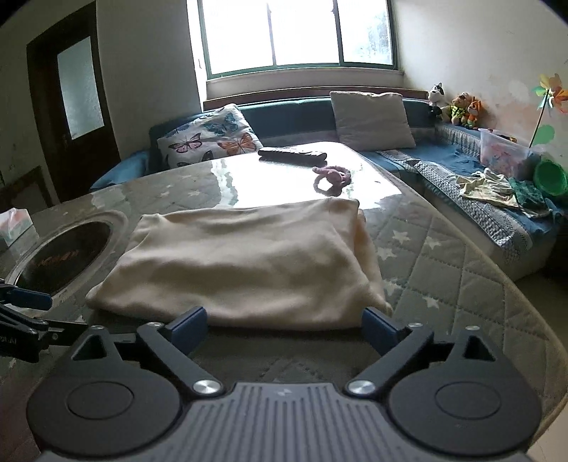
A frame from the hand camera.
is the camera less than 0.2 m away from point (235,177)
No
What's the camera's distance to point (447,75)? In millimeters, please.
1594
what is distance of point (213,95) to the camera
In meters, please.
2.178
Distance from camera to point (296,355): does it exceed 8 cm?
Yes
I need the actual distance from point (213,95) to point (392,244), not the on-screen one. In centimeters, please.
252.8
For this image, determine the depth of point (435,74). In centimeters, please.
174.1
